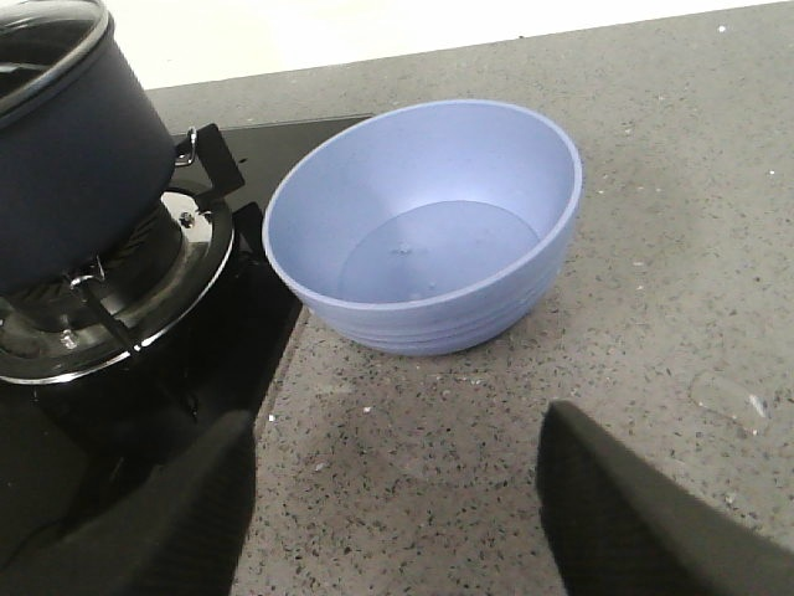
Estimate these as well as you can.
(1) How far is the pot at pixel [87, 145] laterally from where the fingertips are? Use centimeters. Roughly is fine.
Solution: left 15 cm
(2) How big a vertical shift, in the gripper's frame, aims the gripper at the pot? Use centimeters. Roughly is fine.
Solution: up 3 cm
(3) how far from the light blue bowl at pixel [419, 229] are the gripper tips right now
Use centimeters. Roughly is fine.
Solution: 24 cm
(4) How far must I push the gripper forward so the fingertips line up with the pot? Use centimeters. Roughly is fine.
Solution: 21 cm
